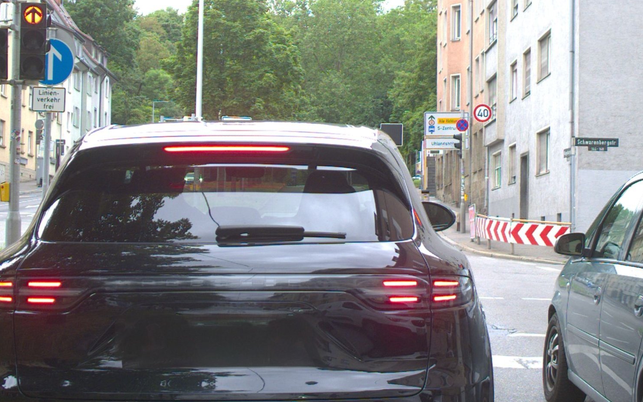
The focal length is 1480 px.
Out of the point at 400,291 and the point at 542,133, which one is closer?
the point at 400,291

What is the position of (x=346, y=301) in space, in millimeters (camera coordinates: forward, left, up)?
(4905, -81, -333)

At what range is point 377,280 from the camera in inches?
197

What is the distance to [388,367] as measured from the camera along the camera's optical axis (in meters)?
4.98

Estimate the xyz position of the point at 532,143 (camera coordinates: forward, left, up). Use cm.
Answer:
(4628, -659, 180)

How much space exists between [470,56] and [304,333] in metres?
60.3

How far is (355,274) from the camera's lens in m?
4.97

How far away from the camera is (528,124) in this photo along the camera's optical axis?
47.6 m

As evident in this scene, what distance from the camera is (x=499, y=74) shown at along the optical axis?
5390 cm

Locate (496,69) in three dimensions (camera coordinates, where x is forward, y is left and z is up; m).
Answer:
(57.42, -6.81, 5.08)

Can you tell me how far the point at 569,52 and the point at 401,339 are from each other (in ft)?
116

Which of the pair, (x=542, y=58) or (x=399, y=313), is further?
(x=542, y=58)

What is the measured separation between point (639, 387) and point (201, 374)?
3008 millimetres

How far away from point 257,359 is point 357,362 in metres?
0.33

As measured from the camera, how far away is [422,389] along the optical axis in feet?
16.2

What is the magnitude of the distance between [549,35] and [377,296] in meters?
39.3

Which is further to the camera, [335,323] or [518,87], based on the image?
[518,87]

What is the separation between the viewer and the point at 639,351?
284 inches

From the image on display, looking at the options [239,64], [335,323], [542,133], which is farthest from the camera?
[239,64]

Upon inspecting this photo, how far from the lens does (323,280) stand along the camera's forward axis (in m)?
4.89

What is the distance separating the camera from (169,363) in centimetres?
485

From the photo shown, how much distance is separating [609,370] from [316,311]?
3.35m

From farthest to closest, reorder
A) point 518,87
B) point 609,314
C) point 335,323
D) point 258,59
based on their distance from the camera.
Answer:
point 258,59
point 518,87
point 609,314
point 335,323
